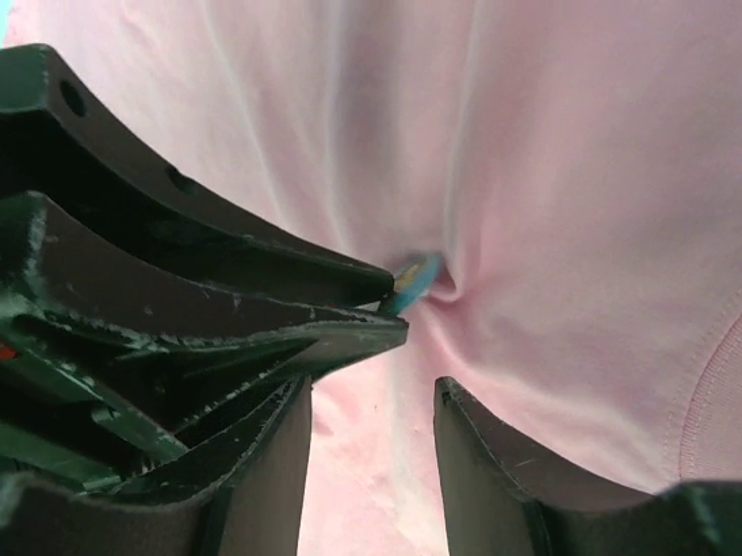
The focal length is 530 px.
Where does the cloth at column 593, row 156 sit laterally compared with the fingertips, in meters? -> right by 0.063 meters
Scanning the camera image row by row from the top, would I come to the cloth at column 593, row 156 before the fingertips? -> yes
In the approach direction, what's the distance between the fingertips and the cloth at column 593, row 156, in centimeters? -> 5.2 centimeters
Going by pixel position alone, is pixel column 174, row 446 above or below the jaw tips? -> below
